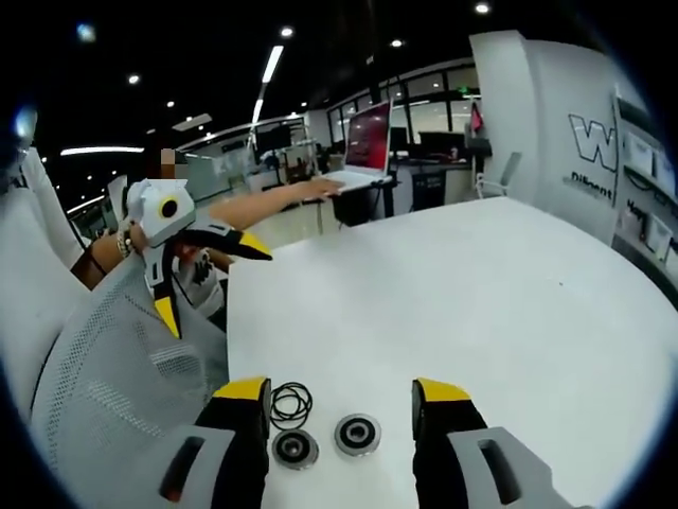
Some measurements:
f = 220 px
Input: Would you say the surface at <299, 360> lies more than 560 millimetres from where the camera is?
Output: Nope
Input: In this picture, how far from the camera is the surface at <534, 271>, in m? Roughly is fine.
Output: 0.34 metres
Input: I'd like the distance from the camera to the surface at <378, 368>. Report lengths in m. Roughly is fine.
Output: 0.24 metres
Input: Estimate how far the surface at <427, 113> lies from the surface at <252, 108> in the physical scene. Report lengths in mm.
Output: 3515 millimetres
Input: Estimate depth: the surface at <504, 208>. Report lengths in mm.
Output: 689 millimetres
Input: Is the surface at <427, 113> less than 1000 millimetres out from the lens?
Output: Nope
